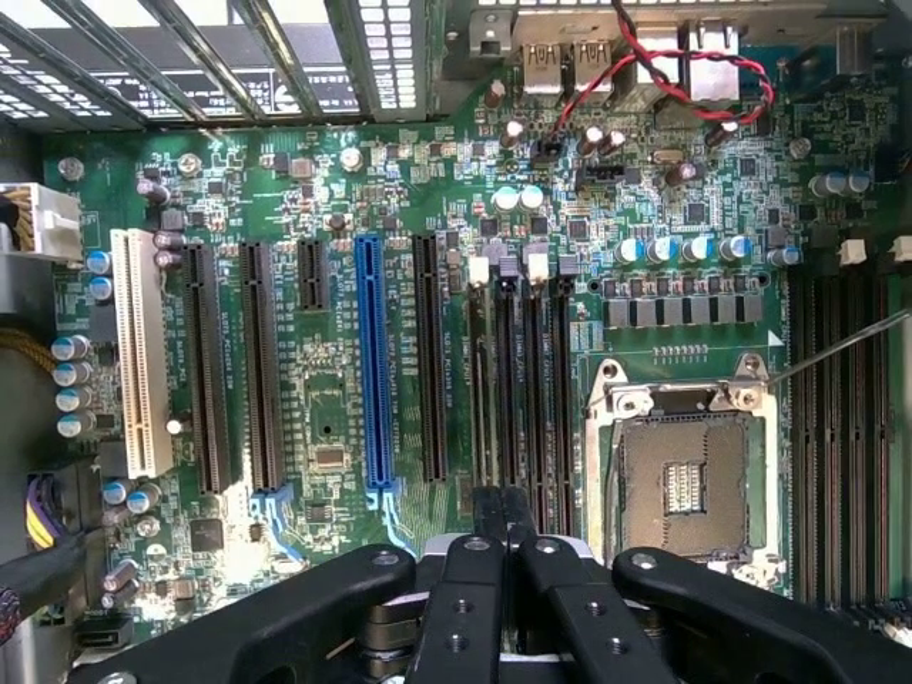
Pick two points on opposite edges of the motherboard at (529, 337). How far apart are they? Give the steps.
True size ~ 27.4 cm
Endpoints: (59, 370), (792, 320)
Apparent size = sqrt((792 - 59)**2 + (370 - 320)**2) = 735 px
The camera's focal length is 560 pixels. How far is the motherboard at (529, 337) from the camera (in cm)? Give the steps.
Depth = focal length * true size / apparent size = 560 * 27.4 / 735 = 20.9 cm
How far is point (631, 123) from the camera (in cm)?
21.0
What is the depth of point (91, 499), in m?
0.200
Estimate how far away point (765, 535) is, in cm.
22.0
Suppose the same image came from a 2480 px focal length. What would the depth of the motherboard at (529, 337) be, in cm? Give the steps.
Depth = focal length * true size / apparent size = 2480 * 27.4 / 735 = 92.5 cm
